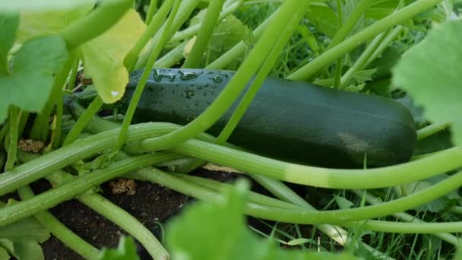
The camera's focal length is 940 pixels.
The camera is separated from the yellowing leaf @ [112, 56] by 34 inches.
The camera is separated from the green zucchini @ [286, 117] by 42 inches.
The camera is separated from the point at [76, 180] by 38 inches.
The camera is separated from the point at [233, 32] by 50 inches.
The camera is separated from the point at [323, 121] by 42 inches.
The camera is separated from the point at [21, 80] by 30 inches.
